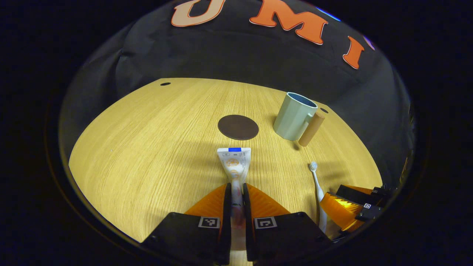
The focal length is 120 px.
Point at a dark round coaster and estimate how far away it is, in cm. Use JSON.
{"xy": [238, 128], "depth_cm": 27.1}
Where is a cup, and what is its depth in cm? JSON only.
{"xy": [296, 122], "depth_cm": 22.9}
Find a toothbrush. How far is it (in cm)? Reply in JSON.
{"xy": [312, 166], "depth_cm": 19.7}
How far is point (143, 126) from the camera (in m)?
0.225
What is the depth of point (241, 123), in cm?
28.5
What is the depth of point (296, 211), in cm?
13.6
